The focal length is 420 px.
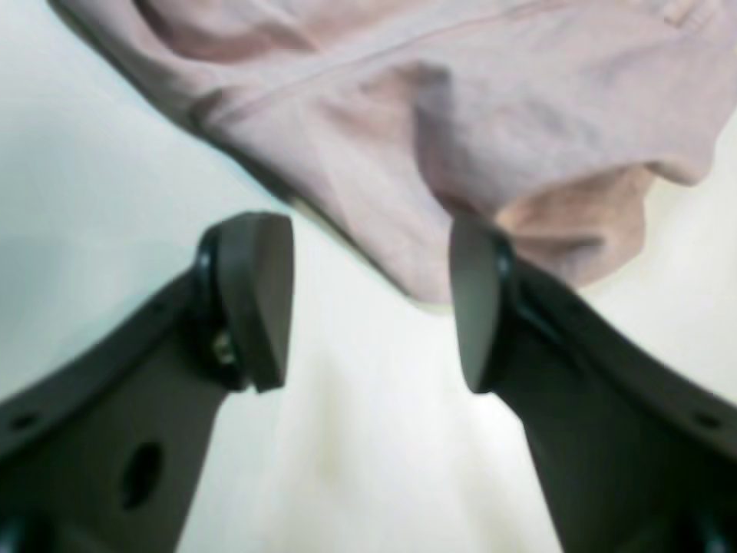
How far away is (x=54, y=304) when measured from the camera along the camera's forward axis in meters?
0.153

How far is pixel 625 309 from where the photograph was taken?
0.205m

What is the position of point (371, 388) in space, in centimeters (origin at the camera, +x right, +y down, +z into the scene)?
(0.1, 4.7, 17.9)

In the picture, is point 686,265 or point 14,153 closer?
point 14,153

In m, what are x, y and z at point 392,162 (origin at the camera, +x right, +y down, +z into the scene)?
(0.010, -0.047, 0.176)

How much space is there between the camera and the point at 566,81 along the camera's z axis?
0.577 ft

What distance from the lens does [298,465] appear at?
0.173m

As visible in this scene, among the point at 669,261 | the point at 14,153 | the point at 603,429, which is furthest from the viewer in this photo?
the point at 669,261

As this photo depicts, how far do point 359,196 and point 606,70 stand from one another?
0.119m

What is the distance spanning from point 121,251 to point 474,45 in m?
0.164

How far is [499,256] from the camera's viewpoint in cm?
8.4

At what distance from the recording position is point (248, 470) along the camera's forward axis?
0.168 meters

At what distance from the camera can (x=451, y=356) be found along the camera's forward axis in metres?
0.186

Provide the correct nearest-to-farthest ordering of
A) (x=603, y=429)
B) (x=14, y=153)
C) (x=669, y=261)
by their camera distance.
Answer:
(x=603, y=429)
(x=14, y=153)
(x=669, y=261)

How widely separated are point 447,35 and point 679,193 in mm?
141

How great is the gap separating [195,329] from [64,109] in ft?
0.410

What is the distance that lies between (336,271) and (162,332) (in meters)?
0.104

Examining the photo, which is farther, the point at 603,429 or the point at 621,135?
the point at 621,135

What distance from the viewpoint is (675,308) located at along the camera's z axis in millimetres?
212

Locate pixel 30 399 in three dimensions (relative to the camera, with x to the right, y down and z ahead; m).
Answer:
(-0.047, 0.017, 0.058)

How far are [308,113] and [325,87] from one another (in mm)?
13

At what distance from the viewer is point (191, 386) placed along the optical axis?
0.082 metres
